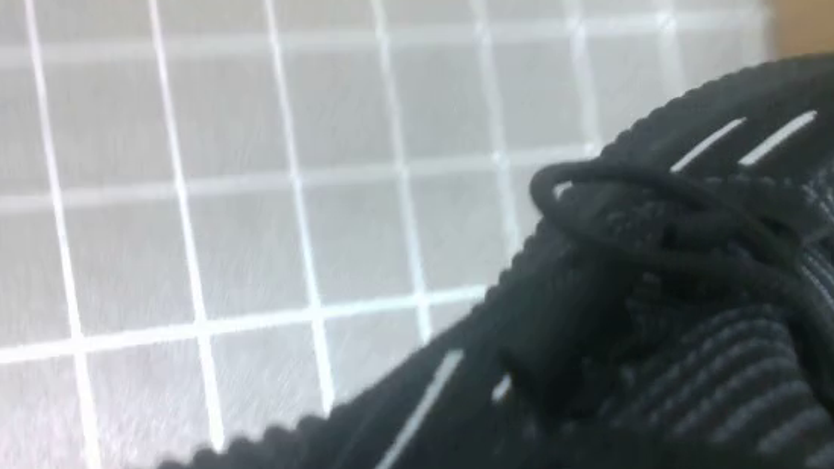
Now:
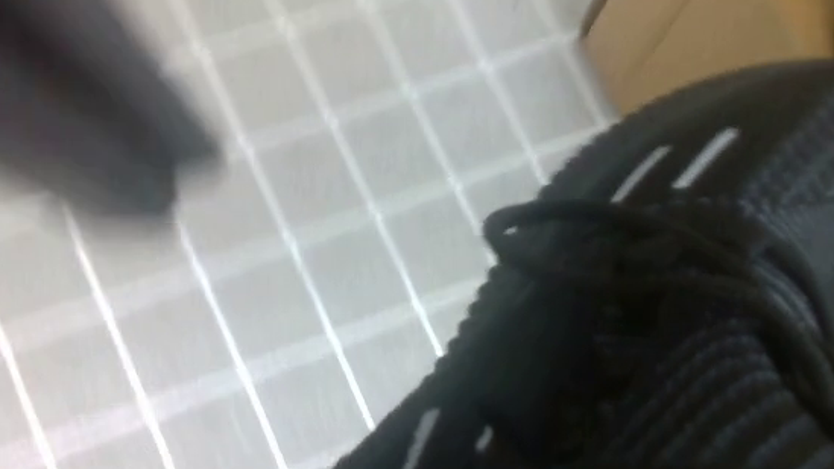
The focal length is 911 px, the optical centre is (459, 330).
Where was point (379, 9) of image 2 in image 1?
out of view
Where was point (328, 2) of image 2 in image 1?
out of view
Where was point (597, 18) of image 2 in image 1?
out of view
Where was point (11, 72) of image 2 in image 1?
out of view
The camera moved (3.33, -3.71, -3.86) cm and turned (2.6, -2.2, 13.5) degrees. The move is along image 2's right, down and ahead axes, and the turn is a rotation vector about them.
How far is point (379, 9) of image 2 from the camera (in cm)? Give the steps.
Match in image 1: out of view, so can't triangulate
Depth by eye ≈ 42.3 cm
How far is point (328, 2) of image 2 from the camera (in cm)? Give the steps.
Match in image 1: out of view, so can't triangulate
Depth by eye ≈ 41.9 cm
